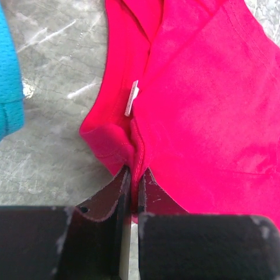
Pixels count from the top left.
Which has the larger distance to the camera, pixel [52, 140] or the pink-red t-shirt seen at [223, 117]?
Comparing how far pixel [52, 140] and the pink-red t-shirt seen at [223, 117] are from the camera, the farther is the pink-red t-shirt seen at [223, 117].

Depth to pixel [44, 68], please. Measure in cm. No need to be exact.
From the lens, pixel [44, 68] is about 17 centimeters away.

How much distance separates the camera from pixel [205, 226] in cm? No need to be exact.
From the viewpoint of this photo, pixel [205, 226] is 3 centimeters away.

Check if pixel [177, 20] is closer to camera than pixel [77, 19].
Nope

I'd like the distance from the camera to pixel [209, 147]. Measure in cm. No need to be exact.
Looking through the camera, pixel [209, 147] is about 25 centimeters away.

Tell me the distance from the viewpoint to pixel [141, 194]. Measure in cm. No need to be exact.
Pixel [141, 194] lies at roughly 9 centimeters from the camera.

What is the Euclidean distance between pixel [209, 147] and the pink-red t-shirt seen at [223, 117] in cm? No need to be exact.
The 3D distance between pixel [209, 147] and the pink-red t-shirt seen at [223, 117] comes to 4 centimeters.

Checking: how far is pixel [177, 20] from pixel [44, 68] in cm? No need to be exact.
The distance of pixel [177, 20] from pixel [44, 68] is about 12 centimeters.

